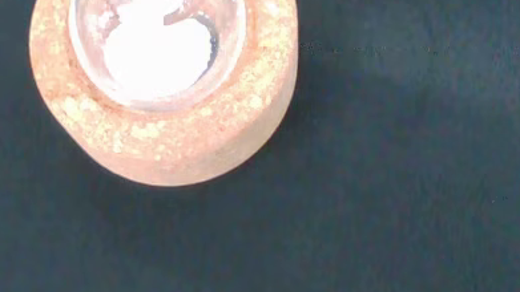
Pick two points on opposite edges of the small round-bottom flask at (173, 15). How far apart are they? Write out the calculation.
Real size ≈ 5.0 cm
Endpoints: (68, 15), (245, 15)
Size in the image = 245 − 68 = 177 px
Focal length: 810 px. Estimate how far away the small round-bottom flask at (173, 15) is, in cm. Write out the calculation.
Distance from the camera = focal length × real size ÷ size in the image = 810 × 5.0 ÷ 177 = 22.9 cm
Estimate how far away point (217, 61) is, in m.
0.231
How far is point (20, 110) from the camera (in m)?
0.270
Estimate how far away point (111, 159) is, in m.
0.244
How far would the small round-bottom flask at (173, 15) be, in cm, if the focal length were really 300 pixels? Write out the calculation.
Distance from the camera = focal length × real size ÷ size in the image = 300 × 5.0 ÷ 177 = 8.5 cm
